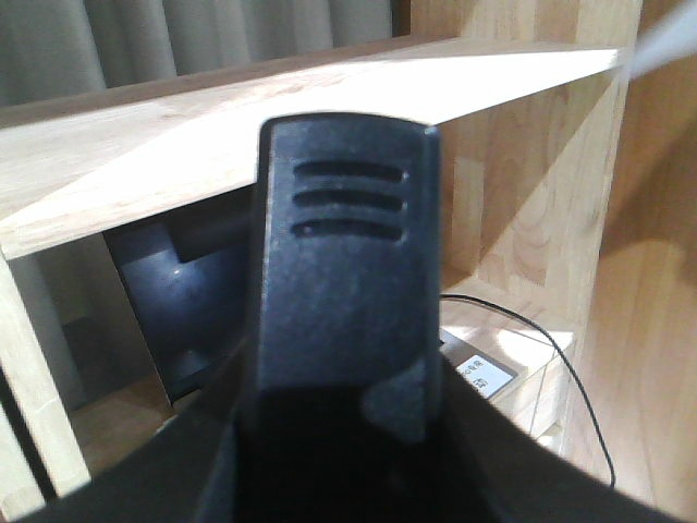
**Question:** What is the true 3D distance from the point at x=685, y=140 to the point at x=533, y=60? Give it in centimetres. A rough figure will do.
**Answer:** 28 centimetres

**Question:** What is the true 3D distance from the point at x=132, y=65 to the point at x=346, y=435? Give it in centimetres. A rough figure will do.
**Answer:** 64 centimetres

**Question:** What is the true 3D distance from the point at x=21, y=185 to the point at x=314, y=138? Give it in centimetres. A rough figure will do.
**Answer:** 25 centimetres

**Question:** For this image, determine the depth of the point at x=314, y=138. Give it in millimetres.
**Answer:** 90 millimetres

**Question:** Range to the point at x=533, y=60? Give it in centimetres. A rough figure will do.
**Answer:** 48 centimetres

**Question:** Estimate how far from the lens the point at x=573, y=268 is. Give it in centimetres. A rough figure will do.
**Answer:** 68 centimetres

